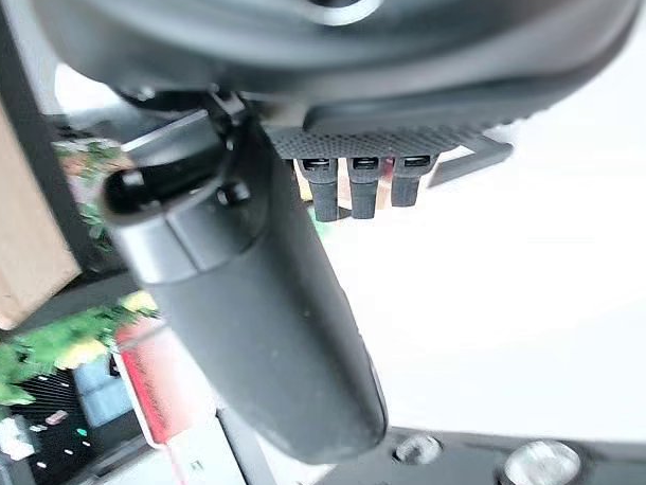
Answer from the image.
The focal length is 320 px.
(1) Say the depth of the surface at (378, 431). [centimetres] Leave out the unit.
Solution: 9.4
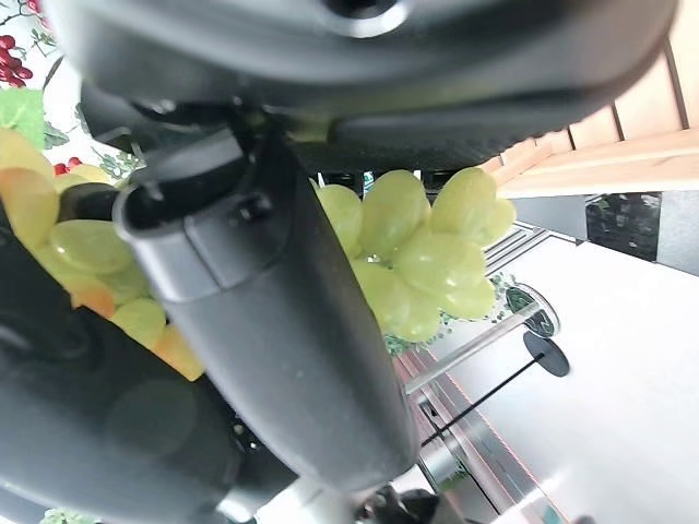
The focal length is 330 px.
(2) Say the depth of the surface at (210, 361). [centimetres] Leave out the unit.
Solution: 6.4
